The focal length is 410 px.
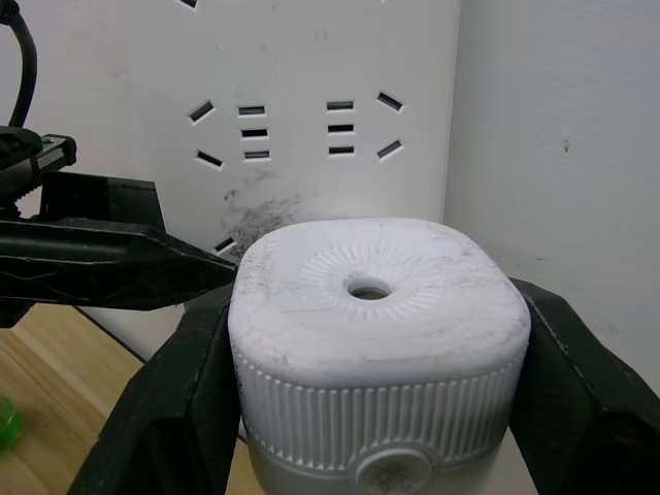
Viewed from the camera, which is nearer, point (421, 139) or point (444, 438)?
point (444, 438)

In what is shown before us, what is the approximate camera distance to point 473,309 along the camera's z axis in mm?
72

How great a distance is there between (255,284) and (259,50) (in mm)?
56

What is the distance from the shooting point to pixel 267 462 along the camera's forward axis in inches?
2.80

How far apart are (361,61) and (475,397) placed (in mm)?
77

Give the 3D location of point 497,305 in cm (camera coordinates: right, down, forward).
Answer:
(3.0, 1.1, 7.2)

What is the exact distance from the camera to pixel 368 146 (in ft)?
0.345

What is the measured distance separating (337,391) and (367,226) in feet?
0.151

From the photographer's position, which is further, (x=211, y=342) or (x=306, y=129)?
(x=306, y=129)

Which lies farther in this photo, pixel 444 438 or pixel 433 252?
pixel 433 252

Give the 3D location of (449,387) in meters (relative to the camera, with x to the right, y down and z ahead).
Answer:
(0.019, 0.022, 0.064)

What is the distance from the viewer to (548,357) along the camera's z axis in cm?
6.9

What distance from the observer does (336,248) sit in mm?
92

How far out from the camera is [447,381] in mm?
63

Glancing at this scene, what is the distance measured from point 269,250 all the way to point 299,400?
38mm

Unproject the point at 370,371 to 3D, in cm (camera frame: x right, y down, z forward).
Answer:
(0.6, 1.9, 6.2)

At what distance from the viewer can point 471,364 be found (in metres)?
0.063

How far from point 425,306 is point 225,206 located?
63mm

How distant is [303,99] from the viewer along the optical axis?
0.100m

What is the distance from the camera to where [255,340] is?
65 mm
